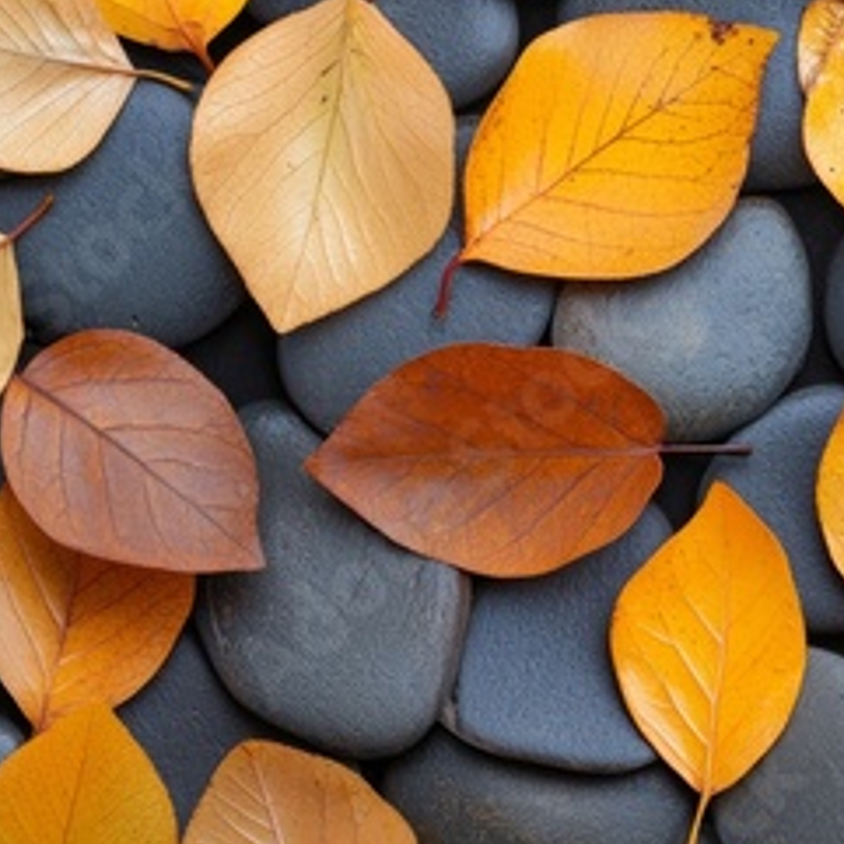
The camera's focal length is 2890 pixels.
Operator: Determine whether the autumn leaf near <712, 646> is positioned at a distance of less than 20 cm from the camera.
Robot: Nope
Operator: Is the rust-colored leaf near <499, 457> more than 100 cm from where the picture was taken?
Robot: Nope
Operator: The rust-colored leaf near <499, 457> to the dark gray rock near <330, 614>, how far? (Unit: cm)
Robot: ~4.4 cm
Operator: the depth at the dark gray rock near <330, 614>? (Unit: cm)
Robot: ~55.2 cm
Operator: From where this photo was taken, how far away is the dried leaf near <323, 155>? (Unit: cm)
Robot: ~54.8 cm
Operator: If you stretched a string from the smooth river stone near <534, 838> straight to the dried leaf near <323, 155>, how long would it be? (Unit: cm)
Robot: ~13.7 cm
